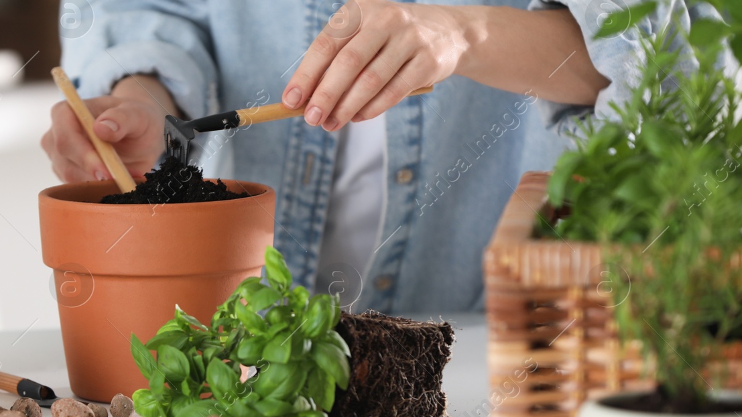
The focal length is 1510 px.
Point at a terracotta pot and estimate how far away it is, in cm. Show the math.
Pixel: (141, 270)
Edges: (60, 317), (275, 195)
Apparent span = sqrt((275 - 60)^2 + (317 - 195)^2) = 247 px
True span ≈ 16.3 cm
Distance from the camera = focal length * true span / apparent span = 1510 * 16.3 / 247 = 99.6 cm
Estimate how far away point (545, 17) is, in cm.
116.9
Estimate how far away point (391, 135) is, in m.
1.363
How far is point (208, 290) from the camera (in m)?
1.002
